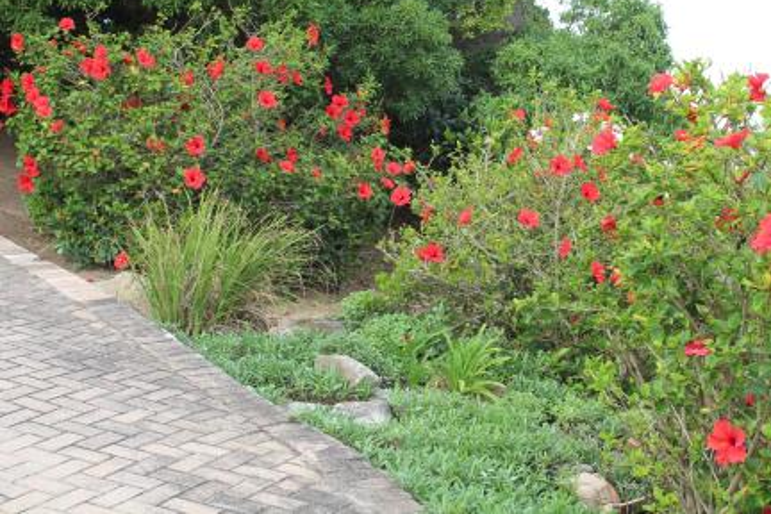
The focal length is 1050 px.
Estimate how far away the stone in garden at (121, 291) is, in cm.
671.9
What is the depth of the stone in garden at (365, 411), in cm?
468.4
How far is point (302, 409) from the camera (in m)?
4.621
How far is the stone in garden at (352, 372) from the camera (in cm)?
511.3
